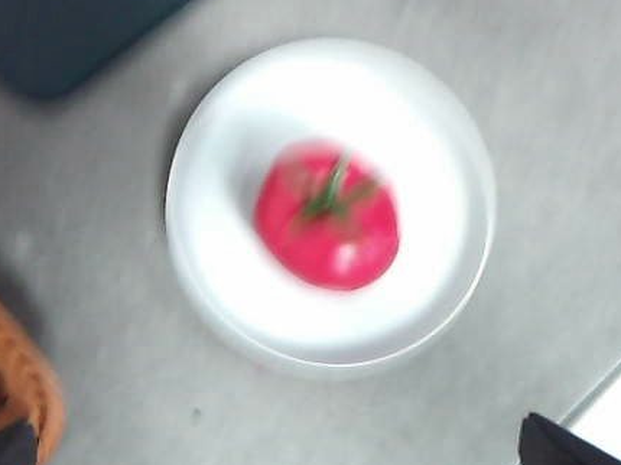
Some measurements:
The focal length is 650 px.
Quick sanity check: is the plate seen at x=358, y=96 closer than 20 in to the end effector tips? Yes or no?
yes
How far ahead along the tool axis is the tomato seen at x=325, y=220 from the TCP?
Still 22.4 cm.
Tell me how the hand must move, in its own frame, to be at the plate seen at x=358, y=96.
Move 4.5 cm right, 3.6 cm up and 29.6 cm forward.
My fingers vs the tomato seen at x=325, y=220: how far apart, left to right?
Should be 2.2 cm right.
